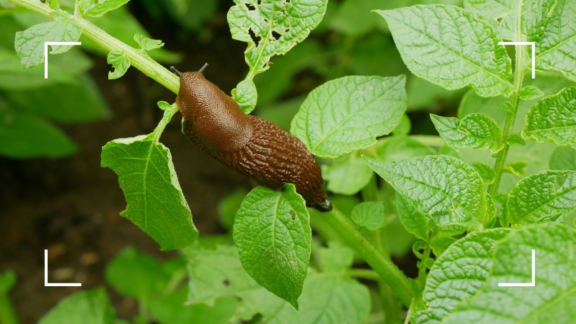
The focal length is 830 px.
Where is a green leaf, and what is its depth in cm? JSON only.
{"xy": [450, 48], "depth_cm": 30.2}
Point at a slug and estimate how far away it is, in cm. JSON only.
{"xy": [246, 141], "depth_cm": 30.0}
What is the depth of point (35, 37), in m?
0.297
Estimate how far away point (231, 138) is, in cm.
29.6
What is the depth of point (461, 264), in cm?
26.3
